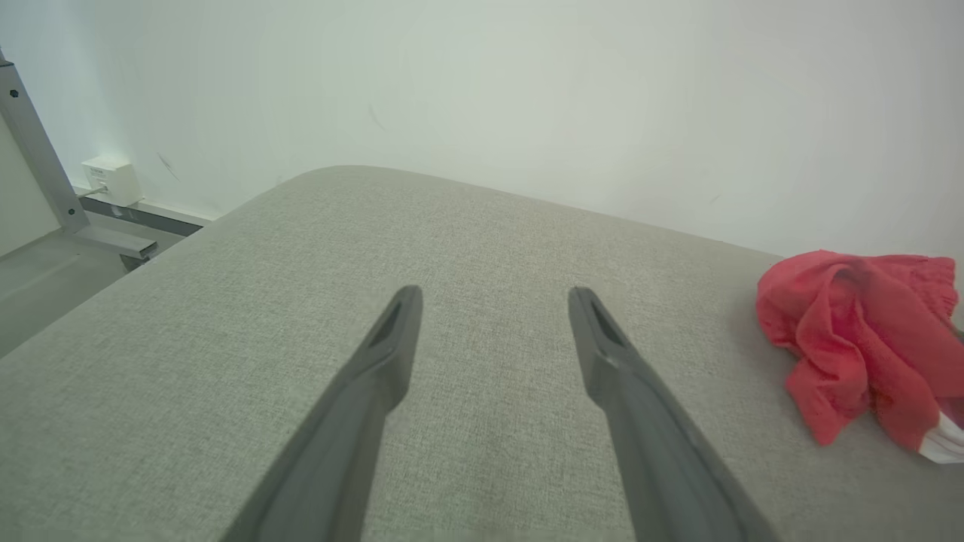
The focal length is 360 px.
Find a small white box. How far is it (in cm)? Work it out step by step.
Position in the image: (108, 172)
Edge pixels: (104, 157), (121, 206)
Size in the image = √((121 - 104)² + (206 - 157)²) = 52 px
True size ≈ 10.8 cm
Depth = focal length · true size / size in the image = 360 · 10.8 / 52 = 74.8 cm
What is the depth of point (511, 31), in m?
0.506
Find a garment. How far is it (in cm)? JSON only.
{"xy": [852, 309], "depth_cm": 19.1}
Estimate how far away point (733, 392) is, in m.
0.221
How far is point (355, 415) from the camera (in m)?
0.068
